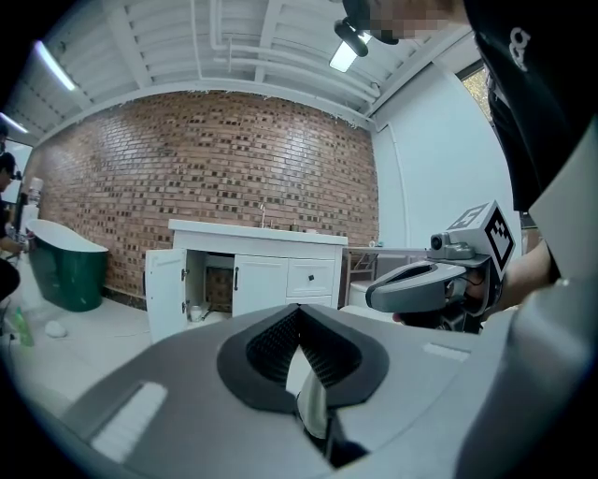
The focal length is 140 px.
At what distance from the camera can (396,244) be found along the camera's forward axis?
4.631ft

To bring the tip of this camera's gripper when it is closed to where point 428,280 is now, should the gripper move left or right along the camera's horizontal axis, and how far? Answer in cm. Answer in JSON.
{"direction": "right", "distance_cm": 11.2}

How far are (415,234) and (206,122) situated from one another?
7.994 feet

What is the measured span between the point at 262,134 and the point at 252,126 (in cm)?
14.0

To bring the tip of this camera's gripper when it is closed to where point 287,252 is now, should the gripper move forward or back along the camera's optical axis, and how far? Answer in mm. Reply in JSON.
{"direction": "forward", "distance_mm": 675}

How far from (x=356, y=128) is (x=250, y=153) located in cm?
158.5

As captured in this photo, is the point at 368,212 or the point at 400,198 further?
the point at 368,212

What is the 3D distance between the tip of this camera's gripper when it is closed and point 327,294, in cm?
81.6

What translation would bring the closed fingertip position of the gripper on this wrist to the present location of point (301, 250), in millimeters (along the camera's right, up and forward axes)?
(-2, -22, 699)

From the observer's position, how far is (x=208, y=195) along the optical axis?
1.07 metres

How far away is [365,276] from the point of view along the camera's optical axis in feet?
4.76

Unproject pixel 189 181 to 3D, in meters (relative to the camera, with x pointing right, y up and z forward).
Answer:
(-0.987, 0.501, 1.014)

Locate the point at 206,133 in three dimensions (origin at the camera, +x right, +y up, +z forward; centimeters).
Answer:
(-92.8, 103.5, 106.0)

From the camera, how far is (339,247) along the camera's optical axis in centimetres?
88.6

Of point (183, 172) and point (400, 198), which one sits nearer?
point (183, 172)

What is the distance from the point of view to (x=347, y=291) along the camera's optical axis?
1283 mm

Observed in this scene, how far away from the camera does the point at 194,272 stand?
0.78 metres

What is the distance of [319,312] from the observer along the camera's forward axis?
9.0 cm

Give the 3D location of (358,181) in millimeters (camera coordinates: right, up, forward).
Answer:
(709, 677, 1589)

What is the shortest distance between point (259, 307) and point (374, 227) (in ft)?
5.08

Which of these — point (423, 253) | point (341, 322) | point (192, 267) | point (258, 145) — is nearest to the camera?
point (341, 322)

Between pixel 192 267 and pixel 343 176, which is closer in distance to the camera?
pixel 192 267

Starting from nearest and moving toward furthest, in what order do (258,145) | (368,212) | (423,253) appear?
(423,253)
(258,145)
(368,212)

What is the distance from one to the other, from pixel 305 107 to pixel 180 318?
2.38 meters

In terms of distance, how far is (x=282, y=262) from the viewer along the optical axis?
2.541 feet

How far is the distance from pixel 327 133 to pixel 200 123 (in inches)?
56.92

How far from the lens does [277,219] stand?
126.1 centimetres
